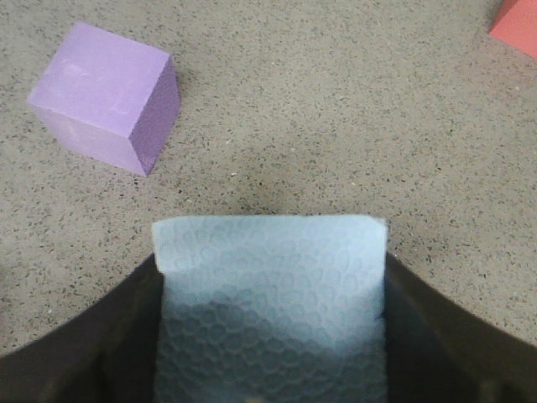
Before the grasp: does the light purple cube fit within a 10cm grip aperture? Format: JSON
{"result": true}

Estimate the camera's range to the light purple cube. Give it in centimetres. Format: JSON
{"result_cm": 22.9}

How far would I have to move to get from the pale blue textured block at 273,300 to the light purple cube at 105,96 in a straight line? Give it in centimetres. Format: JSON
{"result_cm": 17.7}

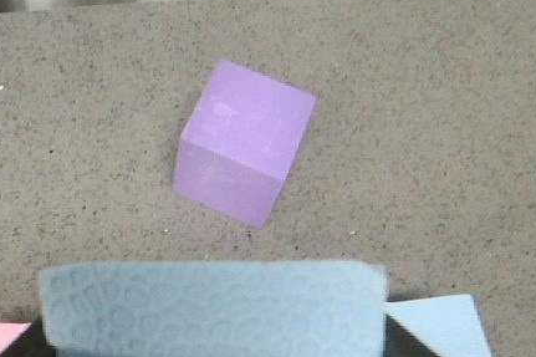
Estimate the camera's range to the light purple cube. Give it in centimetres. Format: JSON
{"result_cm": 32.2}

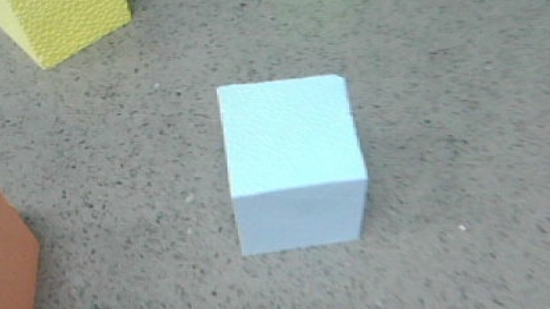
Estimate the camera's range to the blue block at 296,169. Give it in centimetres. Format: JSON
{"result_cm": 27.8}

